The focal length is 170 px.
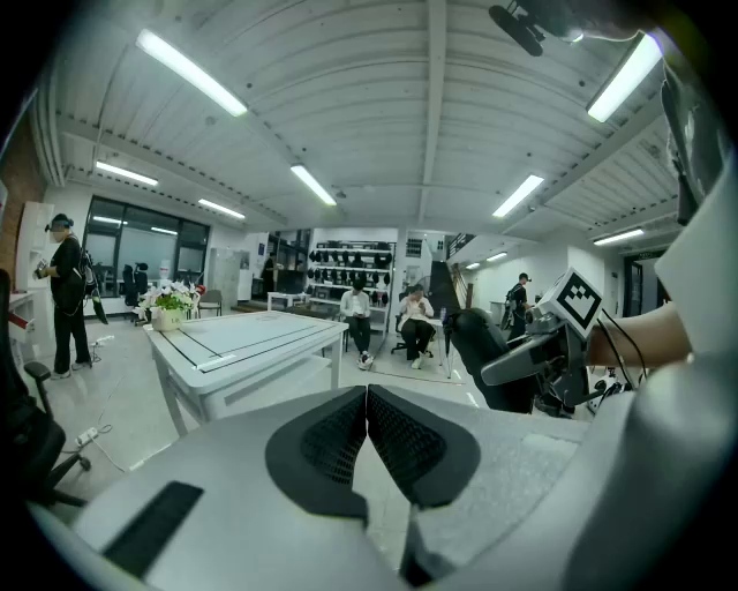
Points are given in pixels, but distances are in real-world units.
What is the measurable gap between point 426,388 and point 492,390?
6.163ft

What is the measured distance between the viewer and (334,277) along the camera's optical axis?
12.946 ft

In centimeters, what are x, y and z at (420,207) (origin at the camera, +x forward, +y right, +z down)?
(315.0, 103.7, -175.2)

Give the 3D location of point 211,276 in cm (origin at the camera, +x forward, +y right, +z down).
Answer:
(402.0, -454.3, -54.9)

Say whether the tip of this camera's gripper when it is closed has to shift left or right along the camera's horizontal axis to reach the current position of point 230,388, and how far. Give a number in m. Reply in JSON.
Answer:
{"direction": "left", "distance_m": 0.342}

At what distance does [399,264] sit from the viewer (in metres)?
4.113

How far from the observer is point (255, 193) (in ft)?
10.215

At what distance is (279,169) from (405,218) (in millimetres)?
2918

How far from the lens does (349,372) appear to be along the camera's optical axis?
203.3 centimetres

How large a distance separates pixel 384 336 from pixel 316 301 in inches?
73.32

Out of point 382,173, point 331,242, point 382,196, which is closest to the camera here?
point 382,173

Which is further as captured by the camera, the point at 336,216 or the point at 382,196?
the point at 336,216

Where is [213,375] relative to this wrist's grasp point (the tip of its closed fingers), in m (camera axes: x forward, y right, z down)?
(0.180, -0.351, 0.126)

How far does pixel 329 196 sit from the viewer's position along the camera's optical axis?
2.714 meters

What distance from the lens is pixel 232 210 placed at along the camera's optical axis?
124.71 inches

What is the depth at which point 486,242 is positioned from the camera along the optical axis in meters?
4.485

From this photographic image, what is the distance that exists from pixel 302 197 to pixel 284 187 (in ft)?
1.698

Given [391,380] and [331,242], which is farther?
[331,242]

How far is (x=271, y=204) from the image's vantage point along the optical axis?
3755 millimetres

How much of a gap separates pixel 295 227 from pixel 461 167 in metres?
4.341

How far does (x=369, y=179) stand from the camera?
2.648m

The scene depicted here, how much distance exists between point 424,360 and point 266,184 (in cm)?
432.0

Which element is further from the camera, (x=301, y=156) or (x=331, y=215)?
(x=331, y=215)

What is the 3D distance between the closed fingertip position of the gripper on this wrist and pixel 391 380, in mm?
2050

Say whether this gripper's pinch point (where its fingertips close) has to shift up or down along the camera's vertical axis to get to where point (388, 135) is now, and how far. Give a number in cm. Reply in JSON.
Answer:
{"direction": "up", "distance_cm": 199.0}

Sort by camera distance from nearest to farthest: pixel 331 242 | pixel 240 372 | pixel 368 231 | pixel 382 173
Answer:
pixel 240 372 < pixel 382 173 < pixel 331 242 < pixel 368 231

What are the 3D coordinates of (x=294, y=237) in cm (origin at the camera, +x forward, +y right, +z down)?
(507.0, -230.8, -183.1)
